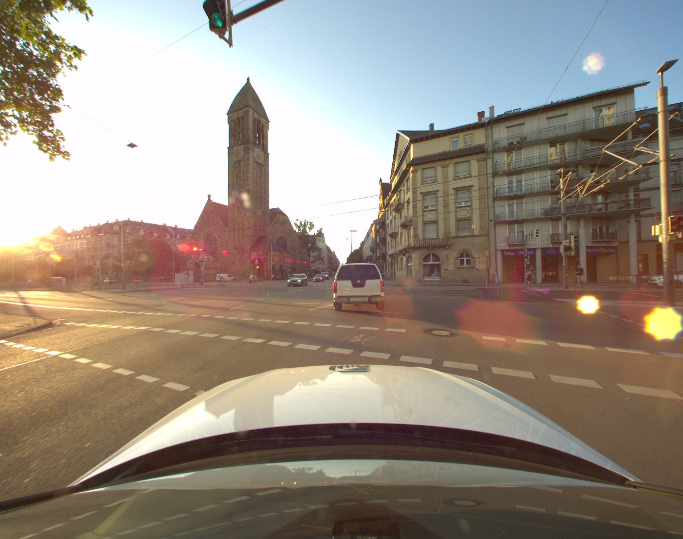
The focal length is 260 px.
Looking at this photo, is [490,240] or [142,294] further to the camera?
[490,240]

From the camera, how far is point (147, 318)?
941 centimetres

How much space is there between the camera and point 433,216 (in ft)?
106

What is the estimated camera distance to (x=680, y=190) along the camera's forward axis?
26352mm

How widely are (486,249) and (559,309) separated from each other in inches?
881

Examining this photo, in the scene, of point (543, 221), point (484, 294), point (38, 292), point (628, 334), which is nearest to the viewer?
point (628, 334)

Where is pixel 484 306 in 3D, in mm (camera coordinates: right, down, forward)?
(5630, 1537, 10438)

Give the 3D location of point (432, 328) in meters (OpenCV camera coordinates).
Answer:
(2.23, 1.55, 6.59)

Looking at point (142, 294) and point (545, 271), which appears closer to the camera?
point (142, 294)

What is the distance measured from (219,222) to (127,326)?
62.1 meters

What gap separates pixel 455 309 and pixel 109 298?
24022mm

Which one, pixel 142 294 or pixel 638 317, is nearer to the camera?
pixel 638 317

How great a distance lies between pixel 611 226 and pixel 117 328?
40826mm

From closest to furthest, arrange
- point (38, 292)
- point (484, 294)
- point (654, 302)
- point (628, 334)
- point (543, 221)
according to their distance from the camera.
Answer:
point (628, 334) < point (654, 302) < point (484, 294) < point (543, 221) < point (38, 292)

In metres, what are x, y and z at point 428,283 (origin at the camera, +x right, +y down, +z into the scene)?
(10.45, 1.90, 32.37)

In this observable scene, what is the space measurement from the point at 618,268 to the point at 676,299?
22502 mm

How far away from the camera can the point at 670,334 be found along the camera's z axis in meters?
5.70

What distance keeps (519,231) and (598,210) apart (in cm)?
734

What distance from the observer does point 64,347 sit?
19.2 ft

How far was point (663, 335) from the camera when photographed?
5.67m

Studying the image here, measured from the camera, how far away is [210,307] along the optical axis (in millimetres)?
12056

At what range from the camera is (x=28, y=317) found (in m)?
10.5

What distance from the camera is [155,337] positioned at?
21.0 feet
